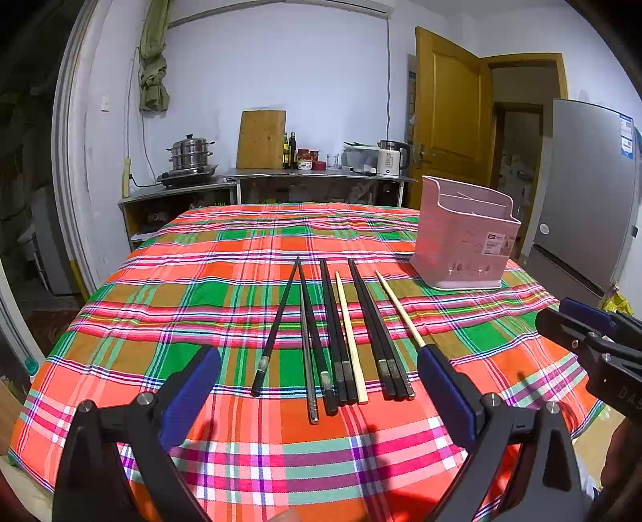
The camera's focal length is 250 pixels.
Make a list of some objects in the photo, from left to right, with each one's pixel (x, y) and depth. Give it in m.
plaid tablecloth: [217, 277]; 0.304 m
wooden cutting board: [262, 132]; 1.451 m
black chopstick: [264, 362]; 0.194 m
wooden chopstick: [313, 412]; 0.153 m
black chopstick: [330, 402]; 0.161 m
black chopstick: [331, 312]; 0.256 m
wooden chopstick: [362, 398]; 0.166 m
black chopstick: [389, 390]; 0.170 m
wooden chopstick: [392, 385]; 0.174 m
electric kettle: [404, 149]; 1.333 m
black chopstick: [409, 393]; 0.165 m
wooden door: [452, 131]; 1.384 m
pink plastic basket: [467, 233]; 0.268 m

